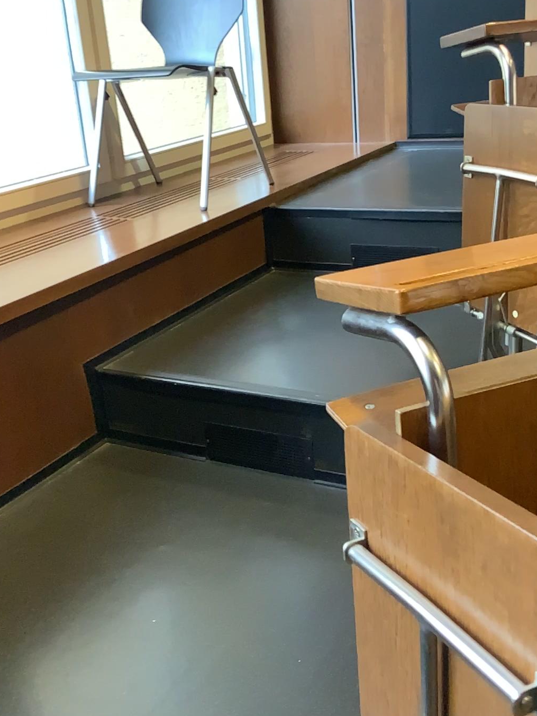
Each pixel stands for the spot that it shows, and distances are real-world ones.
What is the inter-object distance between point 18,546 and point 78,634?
1.17 feet

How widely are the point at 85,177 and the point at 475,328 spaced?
1633mm

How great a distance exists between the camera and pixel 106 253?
91.4 inches

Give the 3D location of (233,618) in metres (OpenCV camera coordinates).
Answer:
(-0.07, 0.48, 1.57)

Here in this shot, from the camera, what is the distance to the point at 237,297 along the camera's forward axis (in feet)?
8.94

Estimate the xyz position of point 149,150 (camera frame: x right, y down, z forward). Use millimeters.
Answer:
(-489, -856, 3452)

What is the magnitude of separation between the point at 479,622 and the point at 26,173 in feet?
8.28

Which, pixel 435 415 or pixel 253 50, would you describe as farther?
pixel 253 50

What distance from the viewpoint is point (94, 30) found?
3011 millimetres

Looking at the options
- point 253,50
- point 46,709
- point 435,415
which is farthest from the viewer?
point 253,50

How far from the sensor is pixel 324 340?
2.29m

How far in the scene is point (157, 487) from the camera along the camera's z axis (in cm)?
206

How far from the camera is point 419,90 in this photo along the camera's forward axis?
3.84 metres

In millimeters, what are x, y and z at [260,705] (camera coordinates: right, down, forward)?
(-12, 550, 1358)

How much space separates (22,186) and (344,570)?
1.83 m

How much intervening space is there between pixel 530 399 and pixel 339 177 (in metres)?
2.74

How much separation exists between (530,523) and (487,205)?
41.5 inches

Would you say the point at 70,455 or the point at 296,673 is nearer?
the point at 296,673

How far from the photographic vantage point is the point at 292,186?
3.35m

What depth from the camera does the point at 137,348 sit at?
2.35 metres

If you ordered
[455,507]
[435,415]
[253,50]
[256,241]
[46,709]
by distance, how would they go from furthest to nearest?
1. [253,50]
2. [256,241]
3. [46,709]
4. [435,415]
5. [455,507]

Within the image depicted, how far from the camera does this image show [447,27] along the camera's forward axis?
368 cm

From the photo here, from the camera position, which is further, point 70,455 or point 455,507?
point 70,455
